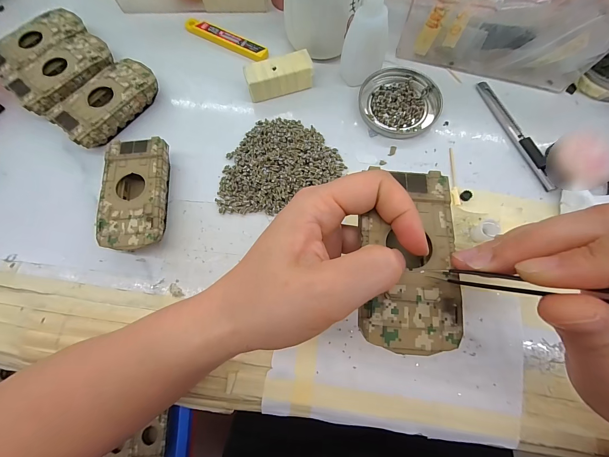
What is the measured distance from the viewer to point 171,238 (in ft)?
0.81

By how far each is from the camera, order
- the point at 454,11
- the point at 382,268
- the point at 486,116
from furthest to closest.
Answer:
1. the point at 486,116
2. the point at 454,11
3. the point at 382,268

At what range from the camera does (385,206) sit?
0.14 metres

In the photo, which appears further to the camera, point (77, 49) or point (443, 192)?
point (77, 49)

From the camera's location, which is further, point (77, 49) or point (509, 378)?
point (77, 49)

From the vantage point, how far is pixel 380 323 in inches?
5.37

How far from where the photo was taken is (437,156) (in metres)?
0.27

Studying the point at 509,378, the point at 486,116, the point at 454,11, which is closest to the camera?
the point at 509,378

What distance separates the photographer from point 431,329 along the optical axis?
13.6 cm

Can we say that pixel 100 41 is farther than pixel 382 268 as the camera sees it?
Yes

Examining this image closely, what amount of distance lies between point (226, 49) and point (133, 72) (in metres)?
0.10

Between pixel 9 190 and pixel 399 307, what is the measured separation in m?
0.35

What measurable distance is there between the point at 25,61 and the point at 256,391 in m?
0.38

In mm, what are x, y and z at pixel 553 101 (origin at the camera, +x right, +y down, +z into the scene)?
(255, -130, 286)

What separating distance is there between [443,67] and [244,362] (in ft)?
1.14

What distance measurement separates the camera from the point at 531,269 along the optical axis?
10.3 centimetres

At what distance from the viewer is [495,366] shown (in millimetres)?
210

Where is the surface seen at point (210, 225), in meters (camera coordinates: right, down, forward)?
(-0.084, -0.003, 0.250)

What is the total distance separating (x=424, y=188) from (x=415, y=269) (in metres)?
0.05

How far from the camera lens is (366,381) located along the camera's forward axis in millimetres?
209

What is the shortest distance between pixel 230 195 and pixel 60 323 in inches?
6.52

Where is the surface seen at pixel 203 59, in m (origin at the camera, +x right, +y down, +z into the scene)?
(-0.109, -0.182, 0.301)

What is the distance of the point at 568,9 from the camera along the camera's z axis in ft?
0.74
